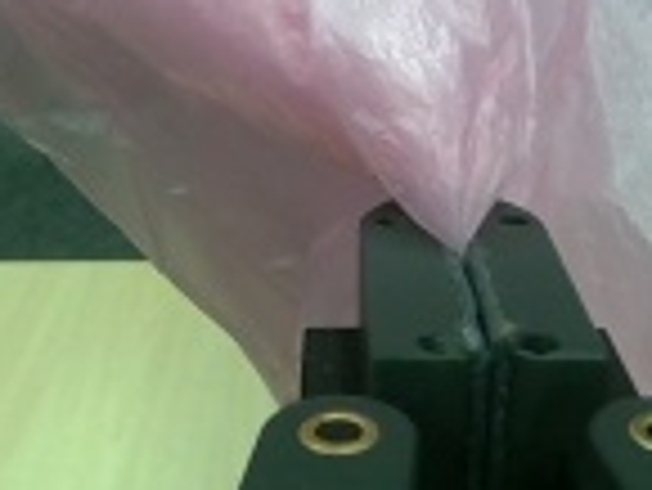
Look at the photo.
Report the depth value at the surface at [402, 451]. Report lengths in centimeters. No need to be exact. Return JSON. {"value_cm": 7}
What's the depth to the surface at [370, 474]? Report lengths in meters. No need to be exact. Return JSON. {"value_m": 0.07}
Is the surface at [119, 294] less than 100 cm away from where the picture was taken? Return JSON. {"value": true}
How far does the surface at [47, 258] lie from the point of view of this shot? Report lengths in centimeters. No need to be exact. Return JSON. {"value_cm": 160}
